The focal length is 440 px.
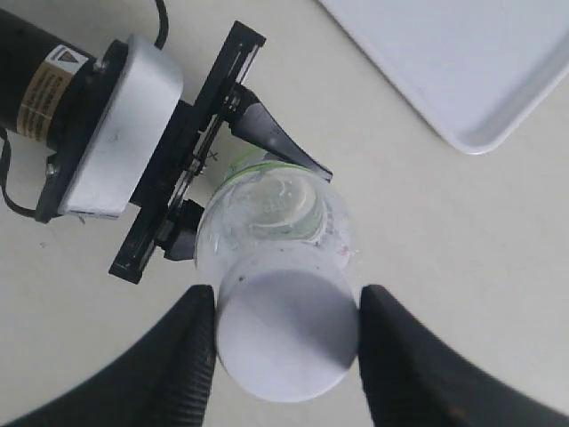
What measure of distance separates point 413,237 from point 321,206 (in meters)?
0.218

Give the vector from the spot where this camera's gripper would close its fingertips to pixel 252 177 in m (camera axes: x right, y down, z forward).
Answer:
(-0.014, -0.041, 0.052)

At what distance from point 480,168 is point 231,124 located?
0.230 metres

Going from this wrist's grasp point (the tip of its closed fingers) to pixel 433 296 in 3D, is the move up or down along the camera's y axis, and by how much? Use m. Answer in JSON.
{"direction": "down", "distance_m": 0.049}

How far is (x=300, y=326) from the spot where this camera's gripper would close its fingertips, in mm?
28

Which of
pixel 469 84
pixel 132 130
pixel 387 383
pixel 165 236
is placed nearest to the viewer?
pixel 387 383

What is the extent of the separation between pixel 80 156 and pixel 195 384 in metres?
0.110

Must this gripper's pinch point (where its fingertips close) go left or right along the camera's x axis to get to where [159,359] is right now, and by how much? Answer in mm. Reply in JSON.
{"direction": "left", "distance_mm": 24}

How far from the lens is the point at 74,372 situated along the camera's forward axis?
329mm

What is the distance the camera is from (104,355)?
33.1 centimetres

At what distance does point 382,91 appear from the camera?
35.5 centimetres

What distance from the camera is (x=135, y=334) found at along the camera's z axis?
0.334 m

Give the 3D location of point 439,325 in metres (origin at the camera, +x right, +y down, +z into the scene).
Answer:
(0.130, 0.107, 0.367)

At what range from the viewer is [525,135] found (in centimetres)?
37.3

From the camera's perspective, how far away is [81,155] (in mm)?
169

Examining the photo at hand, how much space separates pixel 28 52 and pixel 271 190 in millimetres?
147

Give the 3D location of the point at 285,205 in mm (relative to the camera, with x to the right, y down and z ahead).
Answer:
(1, 3, 162)

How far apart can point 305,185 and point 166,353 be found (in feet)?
0.325

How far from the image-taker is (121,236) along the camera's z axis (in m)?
0.331

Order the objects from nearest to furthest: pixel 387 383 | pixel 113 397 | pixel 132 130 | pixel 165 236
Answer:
pixel 113 397
pixel 387 383
pixel 132 130
pixel 165 236

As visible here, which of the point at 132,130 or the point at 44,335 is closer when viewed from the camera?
the point at 132,130

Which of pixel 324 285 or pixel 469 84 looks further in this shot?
pixel 469 84

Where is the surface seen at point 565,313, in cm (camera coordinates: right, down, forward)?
(24.4, 10.1, 38.2)

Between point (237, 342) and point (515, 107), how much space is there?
34.9 cm

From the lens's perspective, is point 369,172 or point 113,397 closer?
point 113,397

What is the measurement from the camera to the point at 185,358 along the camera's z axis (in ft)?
0.284

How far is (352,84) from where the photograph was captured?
35.2 cm
